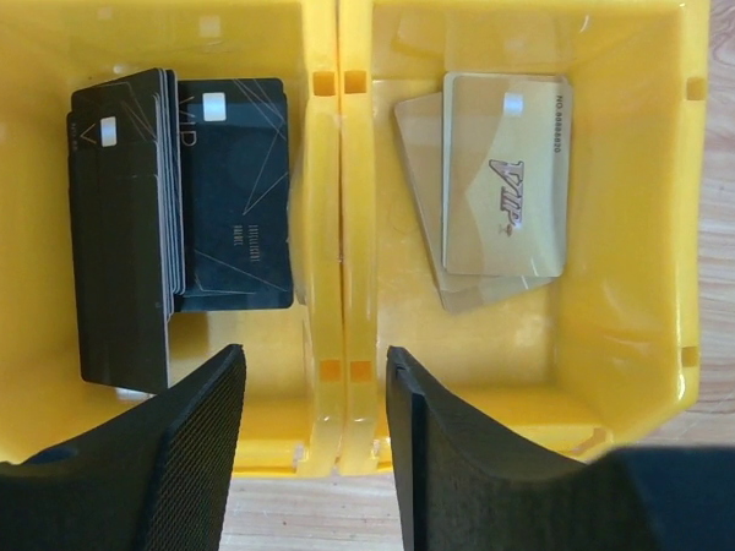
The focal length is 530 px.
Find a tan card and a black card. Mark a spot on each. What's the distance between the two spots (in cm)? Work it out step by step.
Tan card: pixel (505, 110), depth ≈ 23.1 cm
Black card: pixel (232, 109), depth ≈ 20.9 cm
Gap in the image plane ≈ 11.6 cm
Depth gap = 23.1 - 20.9 = 2.2 cm
Straight-line distance = √(gap in the image plane² + depth gap²) = √(11.6² + 2.2²) = 11.8 cm
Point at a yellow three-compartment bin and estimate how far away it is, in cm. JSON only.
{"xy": [570, 360], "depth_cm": 24.2}
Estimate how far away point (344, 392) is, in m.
0.169
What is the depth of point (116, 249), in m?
0.210
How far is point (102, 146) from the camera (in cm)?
21.0
